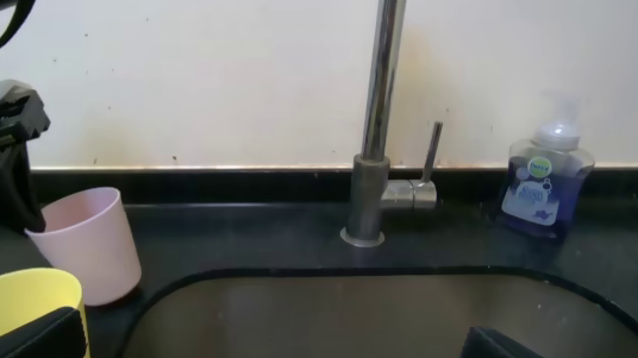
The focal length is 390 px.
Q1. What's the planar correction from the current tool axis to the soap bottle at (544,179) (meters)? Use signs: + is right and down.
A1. (+0.293, +0.104)

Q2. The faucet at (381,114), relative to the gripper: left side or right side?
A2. right

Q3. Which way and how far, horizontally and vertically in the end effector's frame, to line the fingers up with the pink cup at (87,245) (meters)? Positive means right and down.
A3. (-0.142, +0.091)

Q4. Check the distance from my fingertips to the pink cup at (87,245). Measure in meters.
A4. 0.239

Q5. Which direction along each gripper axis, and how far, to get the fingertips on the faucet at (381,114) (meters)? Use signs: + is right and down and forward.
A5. (+0.099, +0.029, +0.304)

